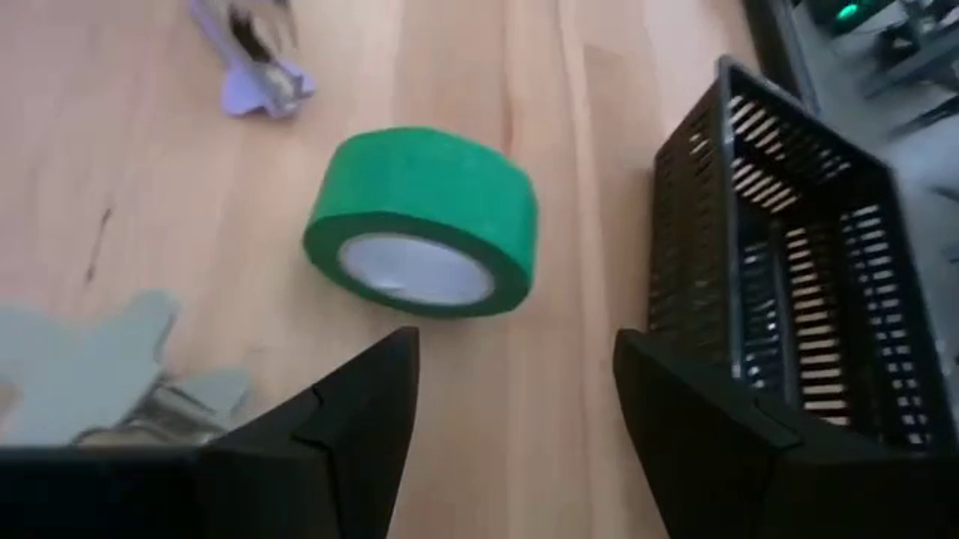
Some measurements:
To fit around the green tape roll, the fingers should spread 0.057 metres.
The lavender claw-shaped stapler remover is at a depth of 0.156 metres.
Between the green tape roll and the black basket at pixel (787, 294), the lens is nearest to the green tape roll.
